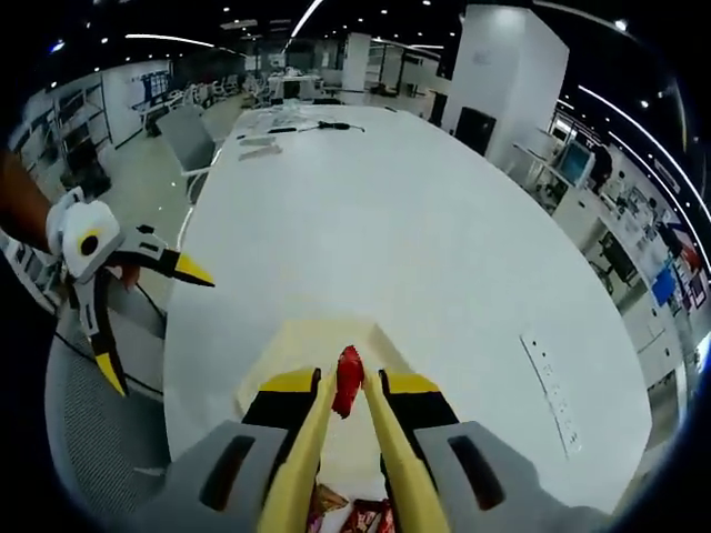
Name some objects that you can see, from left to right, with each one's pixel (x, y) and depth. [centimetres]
gray office chair: [183, 129], 90.5 cm
gray office chair: [218, 91], 435.3 cm

